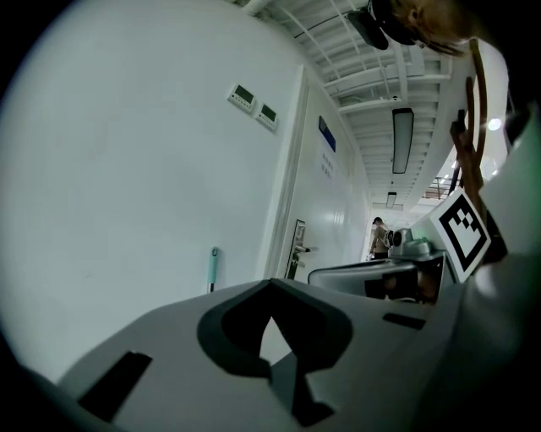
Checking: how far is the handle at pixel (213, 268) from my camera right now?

Roughly 32.7 cm

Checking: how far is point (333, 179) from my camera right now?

Roughly 85.0 cm

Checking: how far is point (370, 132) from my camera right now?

Roughly 125.3 cm

